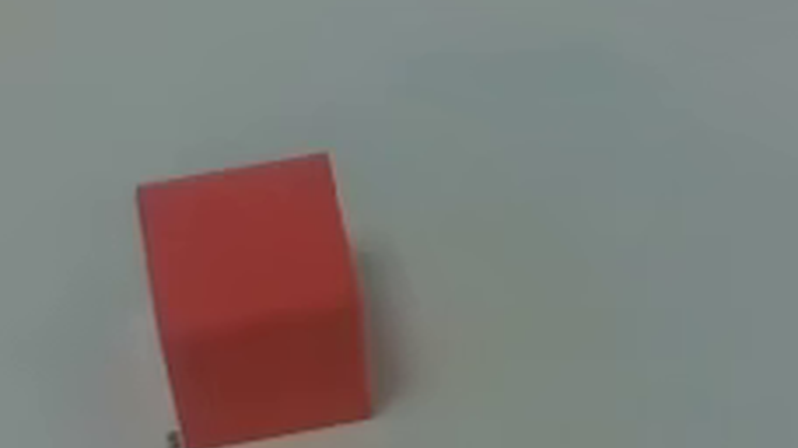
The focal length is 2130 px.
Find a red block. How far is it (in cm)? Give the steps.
Position in the image: (257, 285)
Edge pixels: (232, 168), (283, 433)
Size in pixels = √((283 - 232)² + (433 - 168)²) = 270 px
Actual size ≈ 5.7 cm
Depth = focal length × actual size / size in pixels = 2130 × 5.7 / 270 = 45.0 cm
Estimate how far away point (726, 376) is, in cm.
46.1
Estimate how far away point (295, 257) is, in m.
0.423
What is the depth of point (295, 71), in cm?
52.7
